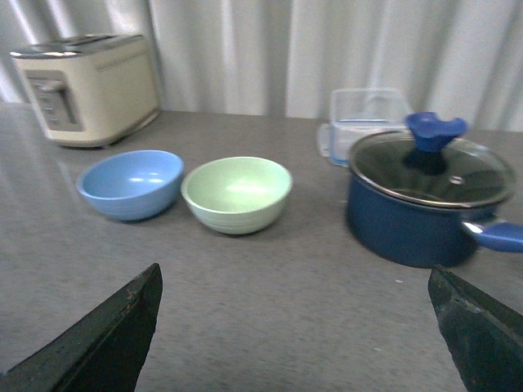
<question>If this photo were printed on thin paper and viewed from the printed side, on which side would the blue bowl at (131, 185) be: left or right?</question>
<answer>left</answer>
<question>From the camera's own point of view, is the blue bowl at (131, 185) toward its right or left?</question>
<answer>left</answer>
